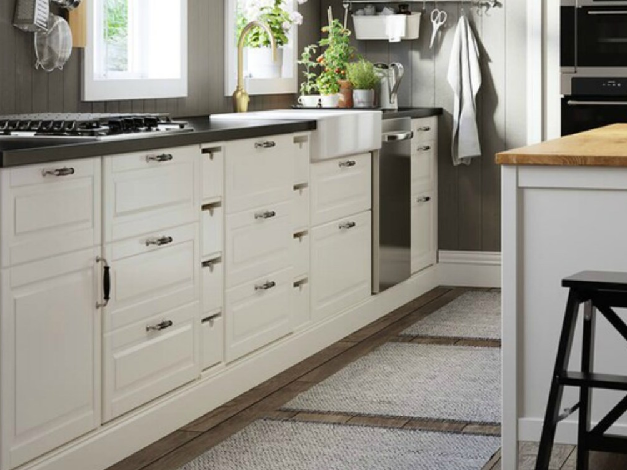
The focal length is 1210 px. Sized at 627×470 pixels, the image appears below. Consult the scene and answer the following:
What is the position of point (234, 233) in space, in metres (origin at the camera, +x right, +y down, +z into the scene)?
(-0.27, -0.01, 4.15)

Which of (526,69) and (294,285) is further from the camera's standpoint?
(526,69)

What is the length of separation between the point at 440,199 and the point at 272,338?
2.38 metres

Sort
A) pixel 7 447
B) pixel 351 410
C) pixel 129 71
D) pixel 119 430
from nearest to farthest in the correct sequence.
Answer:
pixel 7 447 → pixel 119 430 → pixel 351 410 → pixel 129 71

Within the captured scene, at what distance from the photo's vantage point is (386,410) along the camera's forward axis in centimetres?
407

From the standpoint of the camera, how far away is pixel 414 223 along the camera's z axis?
6265 mm

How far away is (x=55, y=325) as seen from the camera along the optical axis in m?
3.06

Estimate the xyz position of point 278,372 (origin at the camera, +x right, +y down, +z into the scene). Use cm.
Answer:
(-13, 52, 460)

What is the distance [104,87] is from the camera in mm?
4477

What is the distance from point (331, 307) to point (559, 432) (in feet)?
6.10

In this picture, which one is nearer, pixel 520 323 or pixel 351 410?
pixel 520 323

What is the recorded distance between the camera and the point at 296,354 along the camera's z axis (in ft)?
15.6

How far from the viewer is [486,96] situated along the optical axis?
6.53 metres

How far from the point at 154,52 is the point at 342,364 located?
151 cm

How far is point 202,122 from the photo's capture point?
4610 millimetres

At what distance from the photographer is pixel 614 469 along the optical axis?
3.43 meters

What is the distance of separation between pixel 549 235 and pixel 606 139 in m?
0.62

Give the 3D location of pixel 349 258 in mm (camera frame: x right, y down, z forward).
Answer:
(157, 103, 5328)

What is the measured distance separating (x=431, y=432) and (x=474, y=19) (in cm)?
325

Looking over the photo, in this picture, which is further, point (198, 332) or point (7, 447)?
point (198, 332)

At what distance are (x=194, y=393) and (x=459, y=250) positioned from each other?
305 cm

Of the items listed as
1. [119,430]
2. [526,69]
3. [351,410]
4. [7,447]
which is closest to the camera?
[7,447]

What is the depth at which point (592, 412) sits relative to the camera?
3.37 meters
